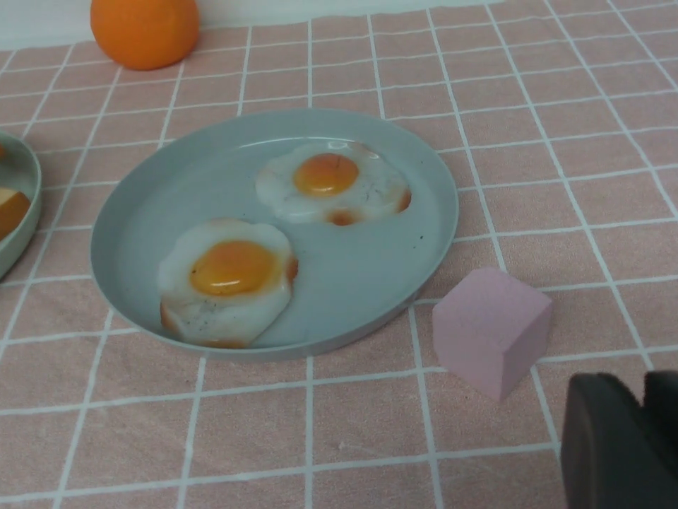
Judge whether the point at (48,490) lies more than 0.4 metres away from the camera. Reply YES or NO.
NO
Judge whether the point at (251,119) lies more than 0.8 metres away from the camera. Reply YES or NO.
NO
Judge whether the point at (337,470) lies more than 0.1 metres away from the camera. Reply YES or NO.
YES
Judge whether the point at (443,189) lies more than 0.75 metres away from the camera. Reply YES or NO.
NO
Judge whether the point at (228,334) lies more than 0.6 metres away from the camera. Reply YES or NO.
NO
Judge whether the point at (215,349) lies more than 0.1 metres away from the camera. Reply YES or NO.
YES
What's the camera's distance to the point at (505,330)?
0.241 metres.
